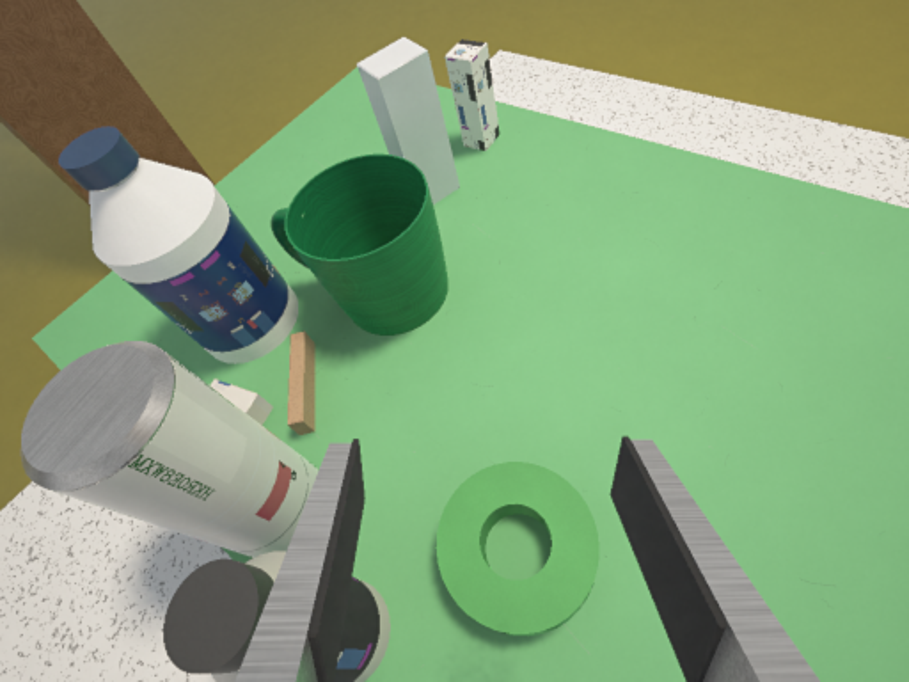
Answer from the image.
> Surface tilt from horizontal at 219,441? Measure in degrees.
90°
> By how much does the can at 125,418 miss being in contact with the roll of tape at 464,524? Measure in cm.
6.4 centimeters
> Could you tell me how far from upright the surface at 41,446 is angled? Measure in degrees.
90°
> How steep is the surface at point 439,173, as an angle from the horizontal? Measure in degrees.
90°
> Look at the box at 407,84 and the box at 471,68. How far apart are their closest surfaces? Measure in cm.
3.3 centimeters
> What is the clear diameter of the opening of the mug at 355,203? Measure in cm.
7.9 centimeters
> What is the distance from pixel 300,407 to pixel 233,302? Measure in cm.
7.3 centimeters
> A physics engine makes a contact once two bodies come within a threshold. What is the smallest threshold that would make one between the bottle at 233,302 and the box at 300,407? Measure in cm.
1.6 centimeters
